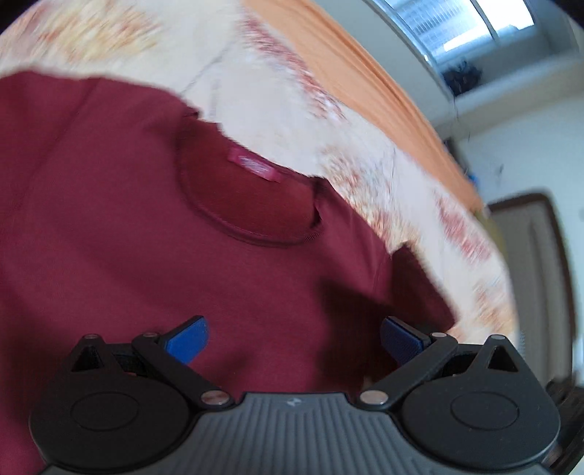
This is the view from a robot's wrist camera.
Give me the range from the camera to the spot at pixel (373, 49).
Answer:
169.5 cm
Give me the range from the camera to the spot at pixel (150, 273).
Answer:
17.9 cm
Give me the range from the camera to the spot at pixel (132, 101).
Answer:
16.6 cm
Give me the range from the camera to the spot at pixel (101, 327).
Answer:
14.9 cm
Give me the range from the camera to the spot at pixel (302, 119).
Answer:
29.8 cm
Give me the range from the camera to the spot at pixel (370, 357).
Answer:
30.2 cm
